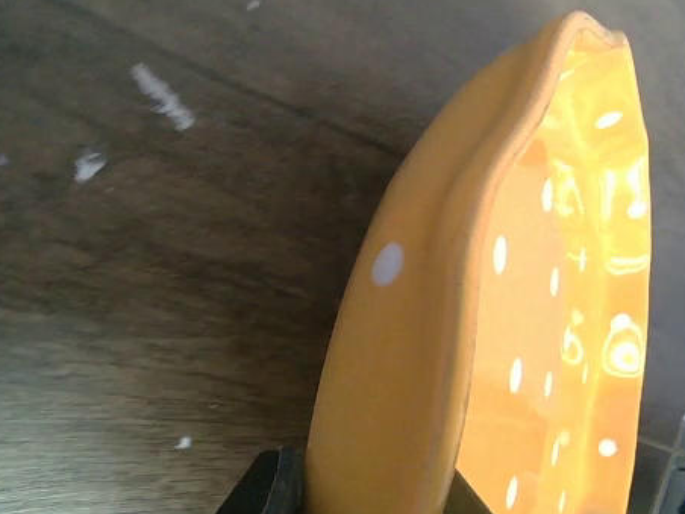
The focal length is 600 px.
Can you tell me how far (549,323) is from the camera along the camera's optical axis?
0.180 metres

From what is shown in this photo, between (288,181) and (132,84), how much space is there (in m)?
0.041

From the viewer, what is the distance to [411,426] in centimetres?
7.2

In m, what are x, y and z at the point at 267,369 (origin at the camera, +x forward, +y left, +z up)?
(0.142, 0.018, -0.027)

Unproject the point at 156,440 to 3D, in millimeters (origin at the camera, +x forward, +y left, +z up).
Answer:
(125, 39, -39)

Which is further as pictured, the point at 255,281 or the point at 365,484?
the point at 255,281

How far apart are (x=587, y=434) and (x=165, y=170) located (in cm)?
16.9

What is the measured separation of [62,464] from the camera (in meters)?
0.112

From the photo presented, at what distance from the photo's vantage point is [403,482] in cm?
7.0

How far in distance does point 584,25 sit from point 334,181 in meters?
0.065

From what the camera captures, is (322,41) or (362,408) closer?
(362,408)

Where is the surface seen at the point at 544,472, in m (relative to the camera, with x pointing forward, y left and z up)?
(0.192, -0.066, -0.070)

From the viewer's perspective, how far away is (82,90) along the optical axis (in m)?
0.105

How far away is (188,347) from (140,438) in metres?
0.021

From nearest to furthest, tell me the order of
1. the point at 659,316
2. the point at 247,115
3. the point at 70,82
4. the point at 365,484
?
1. the point at 365,484
2. the point at 70,82
3. the point at 247,115
4. the point at 659,316

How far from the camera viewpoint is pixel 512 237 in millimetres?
155

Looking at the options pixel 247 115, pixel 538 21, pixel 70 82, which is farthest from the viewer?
pixel 538 21

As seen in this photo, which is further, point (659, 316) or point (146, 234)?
point (659, 316)

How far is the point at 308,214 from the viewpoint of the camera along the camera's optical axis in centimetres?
14.4

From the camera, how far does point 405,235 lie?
85mm

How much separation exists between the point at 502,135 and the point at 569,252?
0.110 metres

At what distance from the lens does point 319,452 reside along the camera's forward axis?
0.261ft

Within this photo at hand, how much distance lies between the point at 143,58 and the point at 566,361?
0.156 meters
